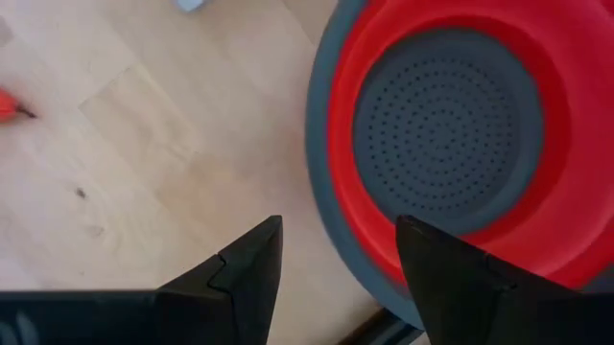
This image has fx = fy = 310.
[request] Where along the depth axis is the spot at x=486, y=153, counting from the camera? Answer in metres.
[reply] 0.216 metres.
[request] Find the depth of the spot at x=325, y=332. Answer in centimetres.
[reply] 21.7 centimetres.
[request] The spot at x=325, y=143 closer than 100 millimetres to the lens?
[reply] Nope.
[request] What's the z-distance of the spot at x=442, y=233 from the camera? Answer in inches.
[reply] 3.5 inches.
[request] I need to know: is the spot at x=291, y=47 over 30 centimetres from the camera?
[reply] Nope.
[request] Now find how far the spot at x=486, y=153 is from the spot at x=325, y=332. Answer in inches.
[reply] 6.7 inches.
